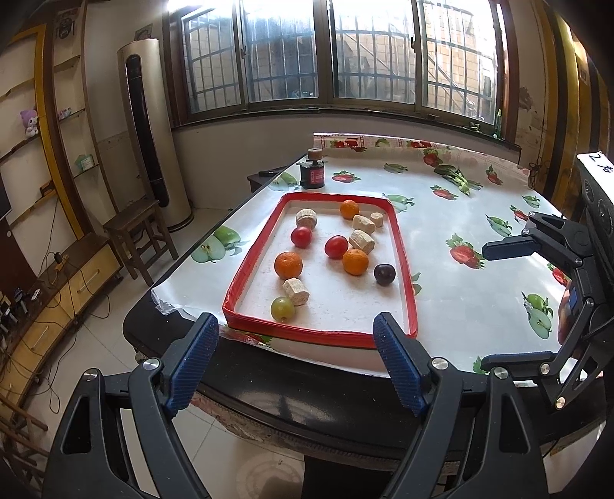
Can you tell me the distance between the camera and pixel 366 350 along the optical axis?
0.218 m

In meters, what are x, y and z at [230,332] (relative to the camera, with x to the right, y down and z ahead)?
(-0.065, 0.081, 0.222)

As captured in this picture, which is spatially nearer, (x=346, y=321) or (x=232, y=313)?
(x=232, y=313)

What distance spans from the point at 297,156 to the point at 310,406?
5.433ft

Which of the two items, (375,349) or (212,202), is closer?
(375,349)

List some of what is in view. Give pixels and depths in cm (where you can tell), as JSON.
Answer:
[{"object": "cork lid", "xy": [314, 154], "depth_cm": 50.5}, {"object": "red-rimmed white tray", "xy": [406, 264], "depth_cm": 27.8}, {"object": "green grape-like fruit", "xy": [283, 308], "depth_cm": 24.6}, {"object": "dark plum", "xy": [383, 274], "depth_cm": 28.0}, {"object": "wooden stool", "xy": [134, 226]}, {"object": "tall floor air conditioner", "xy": [153, 134], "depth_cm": 143.7}]

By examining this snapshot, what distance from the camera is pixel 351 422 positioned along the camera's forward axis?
0.521 ft

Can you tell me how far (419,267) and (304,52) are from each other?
1782 millimetres

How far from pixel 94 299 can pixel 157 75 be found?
179.3 centimetres

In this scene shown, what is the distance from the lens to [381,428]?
149 millimetres

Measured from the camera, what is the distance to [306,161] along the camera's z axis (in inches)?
21.84

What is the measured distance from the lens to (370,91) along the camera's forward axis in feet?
4.361

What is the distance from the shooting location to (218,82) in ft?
5.304

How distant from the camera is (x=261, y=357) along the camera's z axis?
21.5 centimetres

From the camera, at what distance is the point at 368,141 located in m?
0.659

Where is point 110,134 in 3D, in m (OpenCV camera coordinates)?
(-1.494, -0.951, 1.302)

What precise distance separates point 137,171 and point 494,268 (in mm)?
2318

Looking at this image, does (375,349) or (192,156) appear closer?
(375,349)
